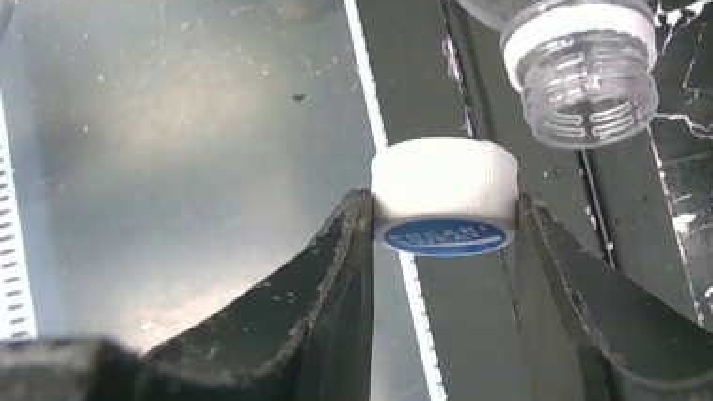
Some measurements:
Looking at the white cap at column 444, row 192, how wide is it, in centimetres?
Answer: 2.7 centimetres or so.
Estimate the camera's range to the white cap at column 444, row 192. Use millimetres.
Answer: Looks like 136 millimetres.
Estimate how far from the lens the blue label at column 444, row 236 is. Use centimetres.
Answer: I'd estimate 14.4 centimetres.
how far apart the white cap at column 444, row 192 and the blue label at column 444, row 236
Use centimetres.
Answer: Close to 1.3 centimetres.
